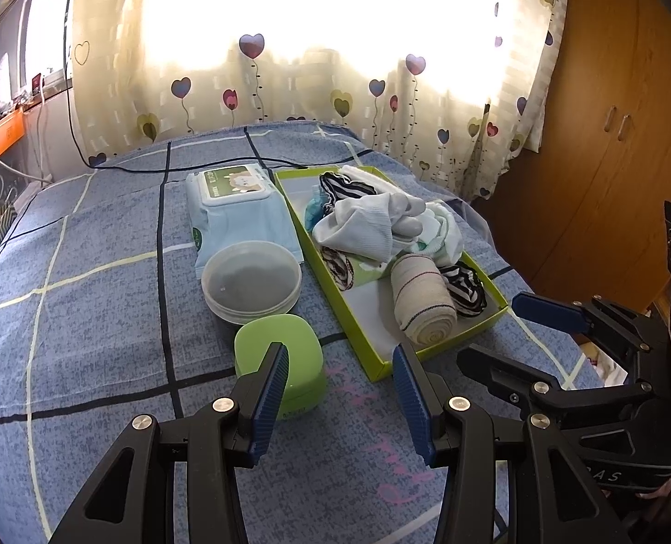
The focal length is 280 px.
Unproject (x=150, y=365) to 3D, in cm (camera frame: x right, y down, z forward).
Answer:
(-14.6, 7.3, 17.9)

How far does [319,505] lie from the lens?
0.431 feet

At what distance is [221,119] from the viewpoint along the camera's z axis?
52.1 centimetres

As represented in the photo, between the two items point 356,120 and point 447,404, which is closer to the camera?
point 447,404

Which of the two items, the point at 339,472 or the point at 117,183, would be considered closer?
the point at 339,472

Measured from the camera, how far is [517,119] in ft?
2.198

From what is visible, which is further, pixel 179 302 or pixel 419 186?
pixel 419 186

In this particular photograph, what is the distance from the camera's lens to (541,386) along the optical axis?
0.285ft

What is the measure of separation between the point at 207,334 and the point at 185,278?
7.0cm

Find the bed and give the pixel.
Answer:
[87,301]

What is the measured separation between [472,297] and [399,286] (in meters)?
0.078

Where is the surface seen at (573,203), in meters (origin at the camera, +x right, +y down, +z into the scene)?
(0.776, -0.229, 0.661)

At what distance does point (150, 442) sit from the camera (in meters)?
0.054

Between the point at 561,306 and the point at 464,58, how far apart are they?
2.683ft

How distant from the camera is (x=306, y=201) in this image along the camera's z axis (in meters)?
0.358

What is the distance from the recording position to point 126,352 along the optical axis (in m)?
0.180

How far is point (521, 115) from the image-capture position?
0.657 meters

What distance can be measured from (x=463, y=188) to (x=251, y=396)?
110.8 centimetres
